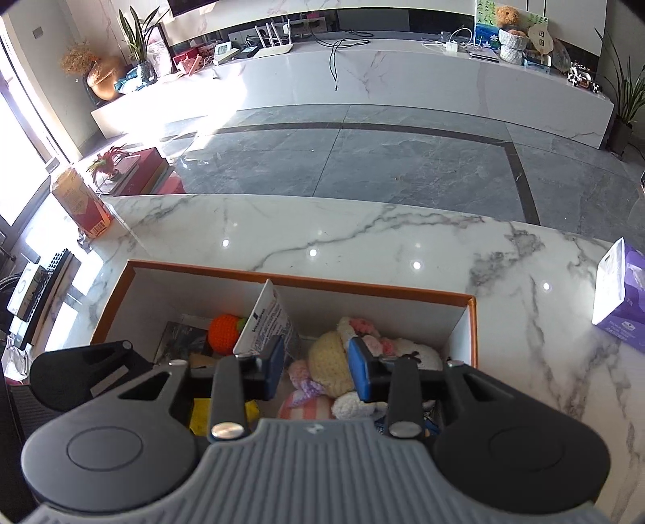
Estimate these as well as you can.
[INFO] sensor-to-marble worktop near [363, 242] distance: 36.0cm
